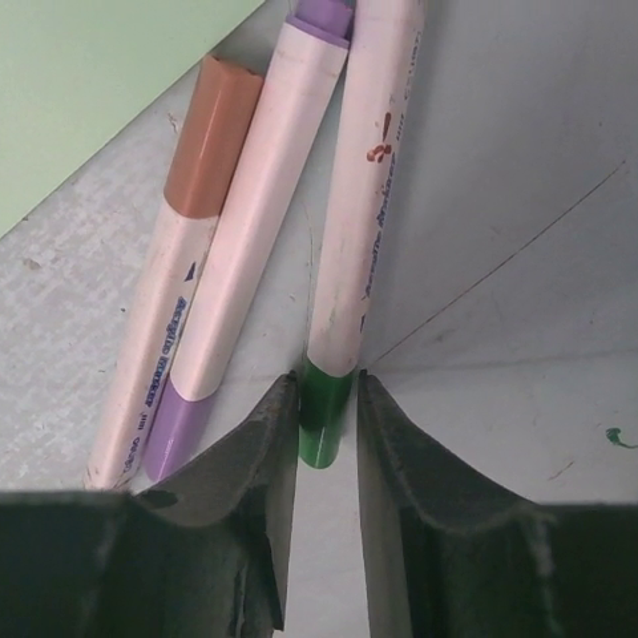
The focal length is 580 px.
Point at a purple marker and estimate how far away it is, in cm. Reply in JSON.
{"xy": [310, 53], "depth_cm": 10.4}
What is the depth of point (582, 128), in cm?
12.2
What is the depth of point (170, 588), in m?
0.039
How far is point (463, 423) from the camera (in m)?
0.159
